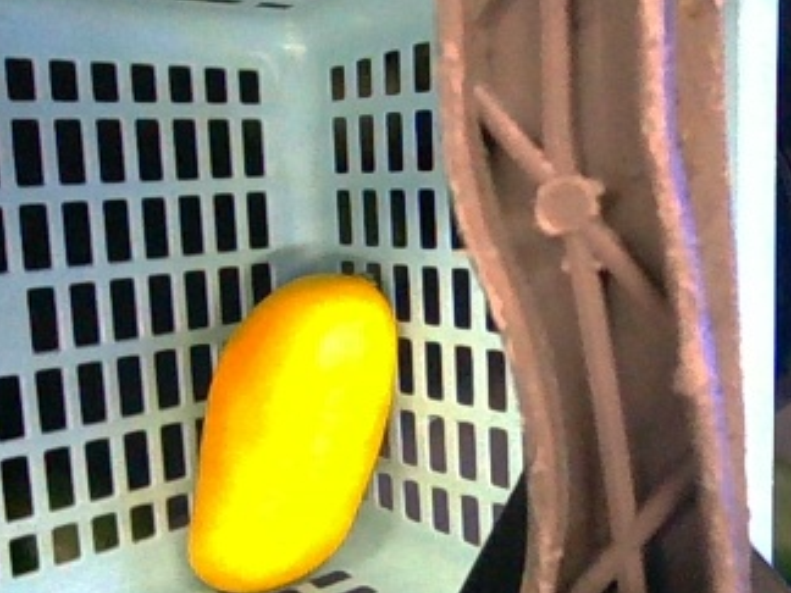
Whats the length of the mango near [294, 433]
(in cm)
The estimated length of the mango near [294, 433] is 10.9 centimeters.
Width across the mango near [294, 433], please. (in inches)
The mango near [294, 433] has a width of 2.3 inches.
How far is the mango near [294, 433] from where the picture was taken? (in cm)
The depth of the mango near [294, 433] is 32.0 centimeters.
